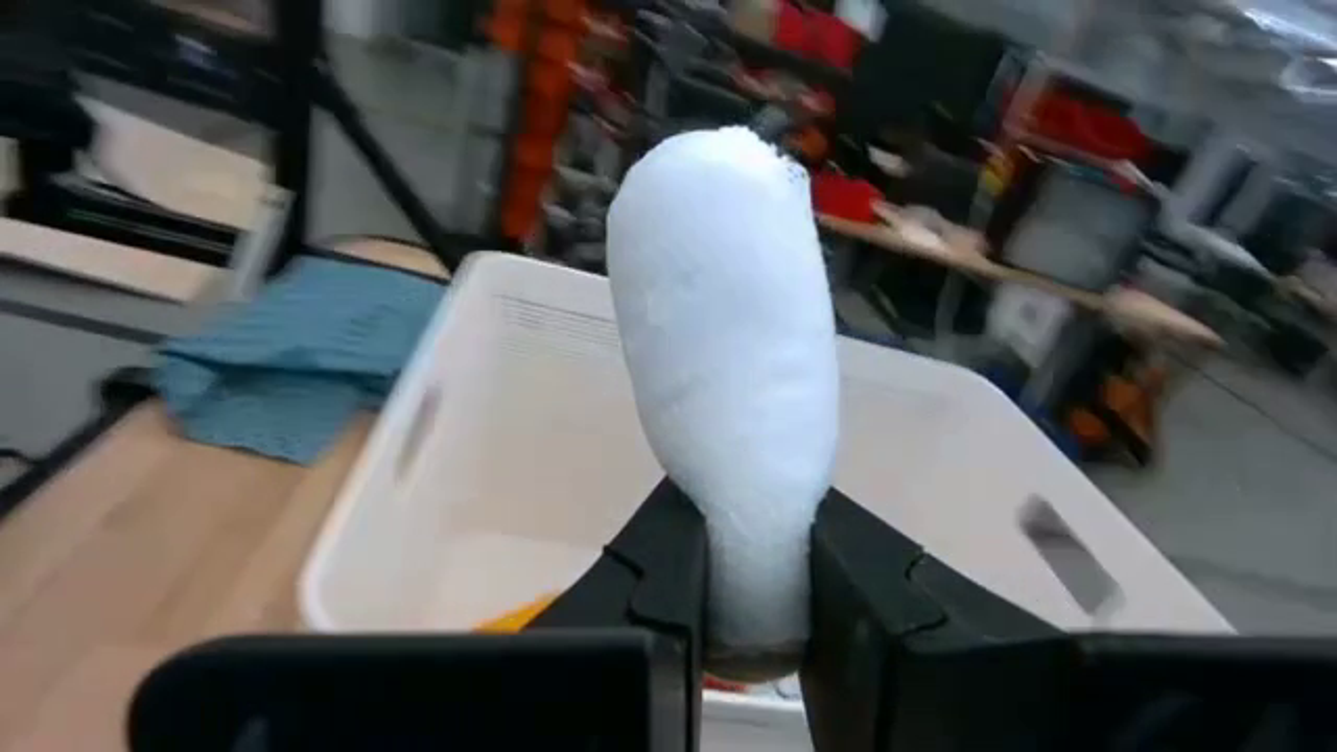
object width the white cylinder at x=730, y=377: 2.8 centimeters.
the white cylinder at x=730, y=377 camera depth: 8.8 centimeters.
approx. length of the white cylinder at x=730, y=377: 7.2 centimeters.
